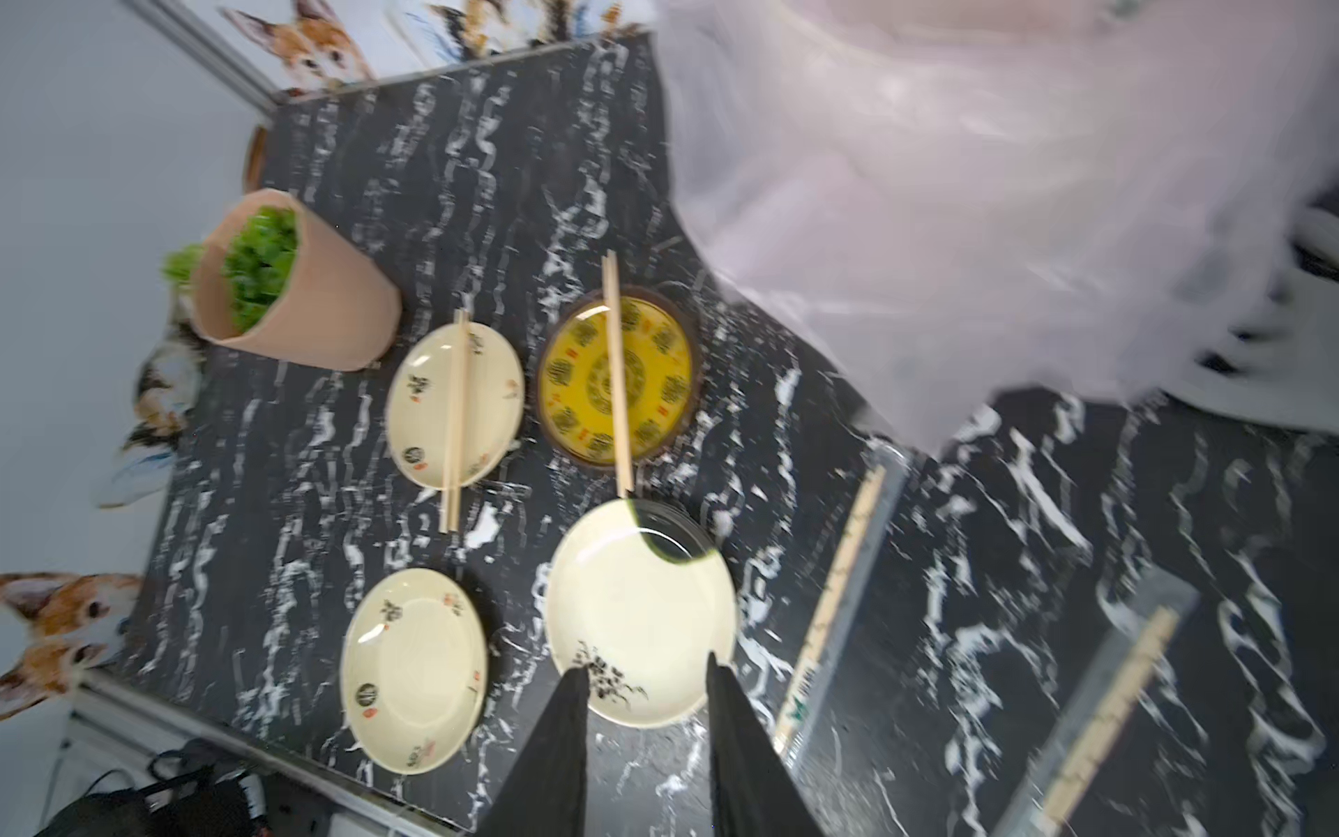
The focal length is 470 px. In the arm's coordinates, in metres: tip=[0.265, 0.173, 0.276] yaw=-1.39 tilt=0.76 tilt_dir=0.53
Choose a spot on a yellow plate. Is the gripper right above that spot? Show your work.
Yellow plate: at (657, 344)
Going straight down, the gripper lands at: (766, 588)
Gap right in the image ≈ -0.079 m
Gap up in the image ≈ 0.181 m
Image right, in the arm's axes = (cos(yaw), sin(yaw)) = (cos(-1.39), sin(-1.39)) = (0.180, -0.984)
Image up, in the arm's axes = (-sin(yaw), cos(yaw)) = (0.984, 0.180)
Move = gap right × image right + gap up × image up = -0.079 × (0.180, -0.984) + 0.181 × (0.984, 0.180) = (0.164, 0.110) m
Goal = tip + move = (0.265, 0.173) + (0.164, 0.110) = (0.429, 0.283) m
Distance to move = √(0.164² + 0.110²) = 0.197 m
Lined up (within 0.02 m)? 0.197 ≥ 0.02, so no
